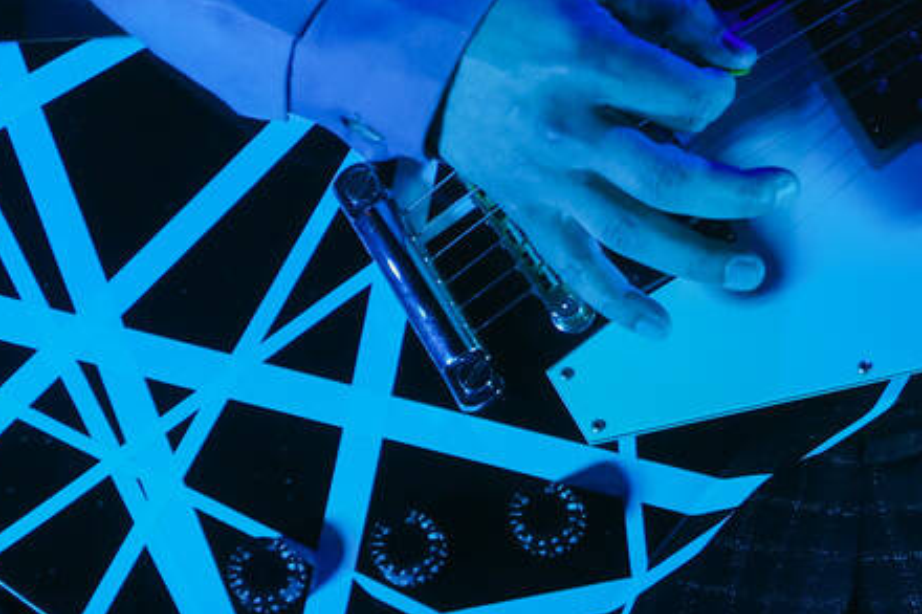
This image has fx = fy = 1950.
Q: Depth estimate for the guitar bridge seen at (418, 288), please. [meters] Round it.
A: around 0.66 meters
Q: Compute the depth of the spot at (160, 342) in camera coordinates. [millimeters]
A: around 683 millimeters
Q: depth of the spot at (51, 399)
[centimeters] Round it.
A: around 68 centimeters
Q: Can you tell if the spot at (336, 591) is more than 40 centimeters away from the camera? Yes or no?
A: yes
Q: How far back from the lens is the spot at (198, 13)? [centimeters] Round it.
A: around 63 centimeters
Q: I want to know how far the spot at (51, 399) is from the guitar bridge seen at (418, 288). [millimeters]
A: around 139 millimeters
